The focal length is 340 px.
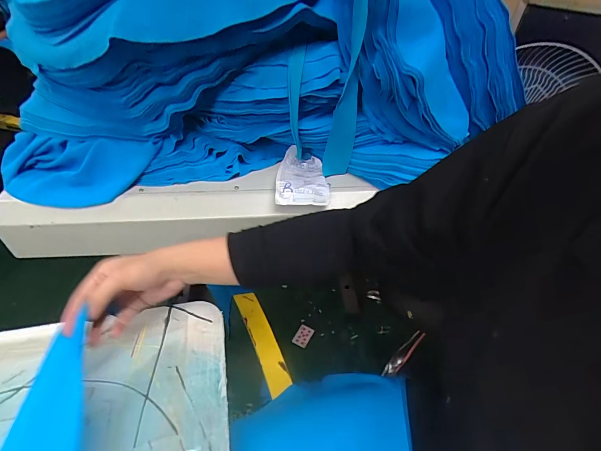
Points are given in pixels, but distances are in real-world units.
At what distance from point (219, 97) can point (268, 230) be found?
0.201 metres

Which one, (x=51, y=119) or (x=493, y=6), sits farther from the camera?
(x=51, y=119)

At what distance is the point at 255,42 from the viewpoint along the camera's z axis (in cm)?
40.0

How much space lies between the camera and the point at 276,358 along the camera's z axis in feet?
2.011

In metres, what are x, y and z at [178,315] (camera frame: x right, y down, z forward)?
(-0.177, 0.131, 0.502)

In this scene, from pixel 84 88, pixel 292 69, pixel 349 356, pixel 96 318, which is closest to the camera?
pixel 96 318

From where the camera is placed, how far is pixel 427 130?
0.452m

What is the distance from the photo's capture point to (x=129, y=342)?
18.55 inches

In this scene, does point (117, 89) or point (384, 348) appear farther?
point (384, 348)

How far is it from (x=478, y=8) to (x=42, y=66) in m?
0.565

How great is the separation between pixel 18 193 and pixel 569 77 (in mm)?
1010

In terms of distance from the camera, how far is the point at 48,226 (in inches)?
19.00

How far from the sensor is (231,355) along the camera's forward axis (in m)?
1.286

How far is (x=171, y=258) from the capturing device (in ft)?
1.350

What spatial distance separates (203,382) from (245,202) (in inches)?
9.55

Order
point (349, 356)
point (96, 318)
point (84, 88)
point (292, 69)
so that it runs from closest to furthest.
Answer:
point (96, 318)
point (292, 69)
point (84, 88)
point (349, 356)

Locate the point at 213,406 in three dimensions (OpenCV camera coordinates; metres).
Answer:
(-0.104, 0.216, 0.411)

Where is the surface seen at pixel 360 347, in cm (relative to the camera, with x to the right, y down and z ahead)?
(24.4, 49.5, 139.6)

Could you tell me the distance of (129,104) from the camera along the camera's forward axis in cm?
48.9

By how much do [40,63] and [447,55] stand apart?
53.1cm

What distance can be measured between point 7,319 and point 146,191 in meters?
1.419

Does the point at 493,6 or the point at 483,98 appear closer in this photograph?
the point at 493,6

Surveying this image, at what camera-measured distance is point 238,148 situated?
546mm
